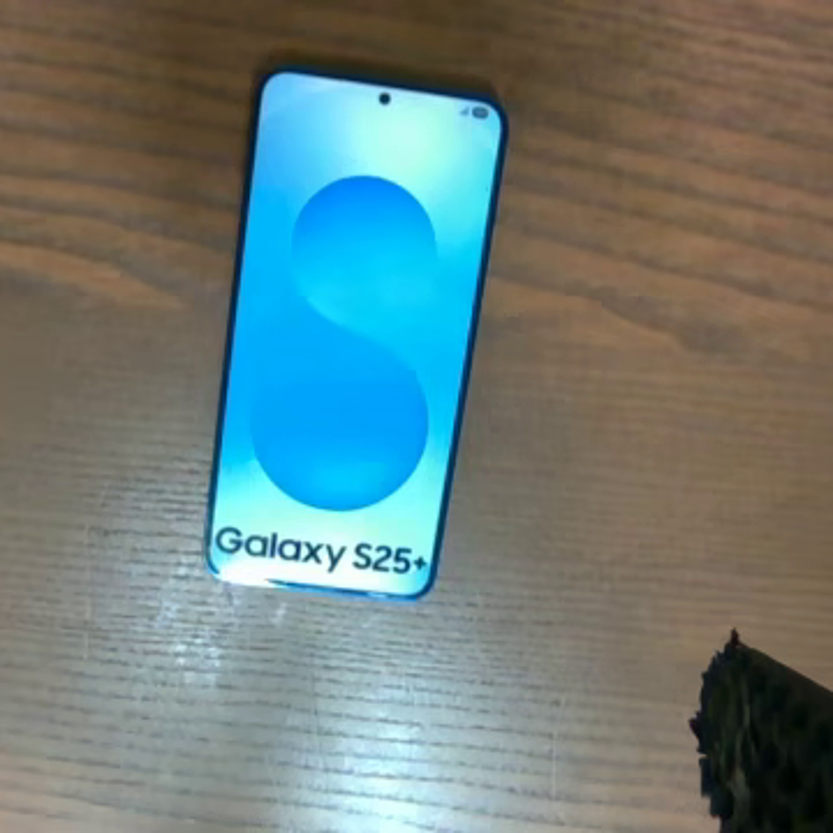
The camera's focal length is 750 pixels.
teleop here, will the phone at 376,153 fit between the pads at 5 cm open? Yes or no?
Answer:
no
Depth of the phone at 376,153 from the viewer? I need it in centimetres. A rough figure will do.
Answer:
Roughly 22 cm.
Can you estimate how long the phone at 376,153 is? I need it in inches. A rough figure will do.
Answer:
6 in or so.
